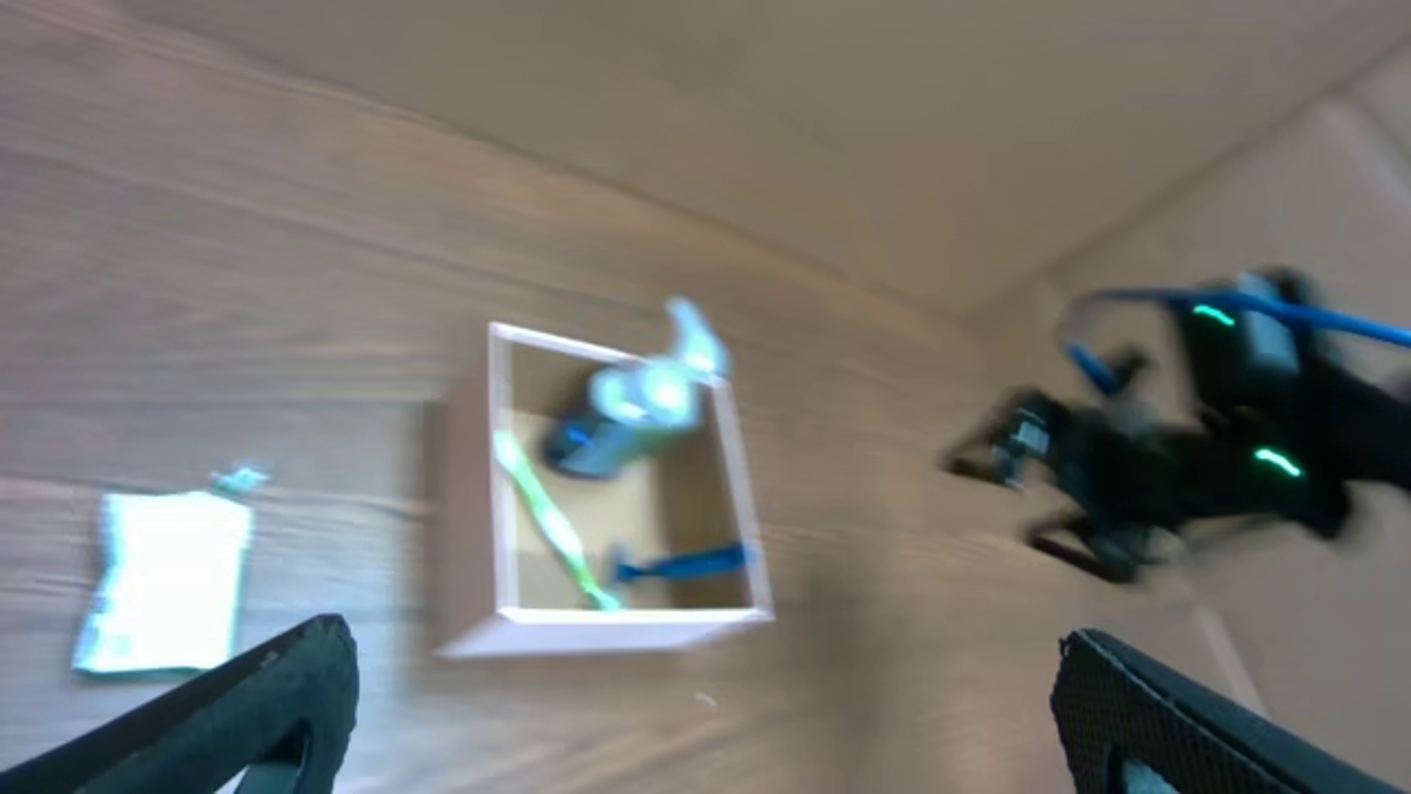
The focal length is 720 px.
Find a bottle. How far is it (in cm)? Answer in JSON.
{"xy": [640, 406], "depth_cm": 49.2}
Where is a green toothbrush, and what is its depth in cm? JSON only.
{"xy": [561, 537], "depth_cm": 53.0}
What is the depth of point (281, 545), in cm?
41.5
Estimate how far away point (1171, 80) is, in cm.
75.4
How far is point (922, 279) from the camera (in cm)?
101.9
